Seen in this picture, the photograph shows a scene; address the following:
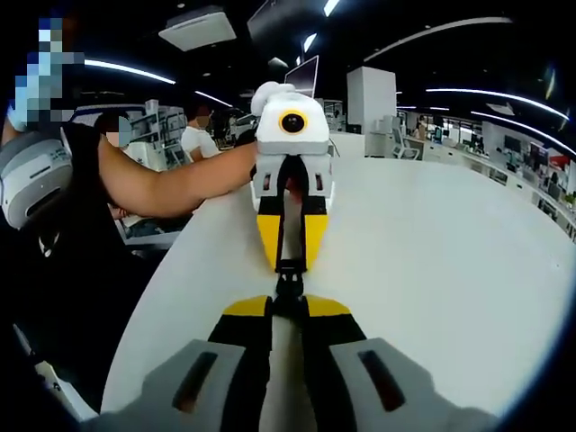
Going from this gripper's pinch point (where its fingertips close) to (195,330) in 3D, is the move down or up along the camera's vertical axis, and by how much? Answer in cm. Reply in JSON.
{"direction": "down", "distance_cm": 2.6}

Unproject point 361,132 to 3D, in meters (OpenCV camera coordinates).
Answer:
(1.940, -2.161, 4.368)

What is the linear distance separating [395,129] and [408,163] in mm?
3120

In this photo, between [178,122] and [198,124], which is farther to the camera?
[178,122]

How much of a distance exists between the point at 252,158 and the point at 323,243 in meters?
0.19

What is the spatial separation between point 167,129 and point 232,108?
2.18 meters

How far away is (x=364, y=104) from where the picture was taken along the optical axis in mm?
3924

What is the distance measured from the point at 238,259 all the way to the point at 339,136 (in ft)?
6.93

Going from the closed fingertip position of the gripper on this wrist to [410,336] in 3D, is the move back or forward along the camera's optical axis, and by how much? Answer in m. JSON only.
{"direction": "back", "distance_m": 0.040}

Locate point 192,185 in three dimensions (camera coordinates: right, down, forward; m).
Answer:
(-0.169, -0.053, 0.308)

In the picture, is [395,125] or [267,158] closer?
[267,158]

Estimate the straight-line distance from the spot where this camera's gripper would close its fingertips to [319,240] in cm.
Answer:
4.7

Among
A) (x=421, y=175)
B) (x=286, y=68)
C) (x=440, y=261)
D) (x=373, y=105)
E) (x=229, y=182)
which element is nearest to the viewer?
(x=440, y=261)

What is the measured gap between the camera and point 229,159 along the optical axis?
0.30 metres

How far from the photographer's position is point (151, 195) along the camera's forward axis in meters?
0.30

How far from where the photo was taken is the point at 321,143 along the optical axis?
19.1 cm

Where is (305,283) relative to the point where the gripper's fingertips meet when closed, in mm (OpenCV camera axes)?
(4, 0, 19)

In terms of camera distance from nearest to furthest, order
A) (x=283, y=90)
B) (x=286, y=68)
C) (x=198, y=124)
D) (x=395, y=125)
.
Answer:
(x=283, y=90)
(x=286, y=68)
(x=198, y=124)
(x=395, y=125)

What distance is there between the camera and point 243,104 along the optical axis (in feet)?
17.27

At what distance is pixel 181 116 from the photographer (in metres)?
4.88

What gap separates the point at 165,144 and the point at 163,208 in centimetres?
586.8

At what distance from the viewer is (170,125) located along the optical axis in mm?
4605

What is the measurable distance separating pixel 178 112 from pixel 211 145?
4909 mm

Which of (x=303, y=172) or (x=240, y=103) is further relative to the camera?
(x=240, y=103)

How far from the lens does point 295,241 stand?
0.652 ft

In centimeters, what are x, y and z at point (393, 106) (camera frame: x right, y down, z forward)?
(281.8, -287.5, 383.8)

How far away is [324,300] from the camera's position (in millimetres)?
106
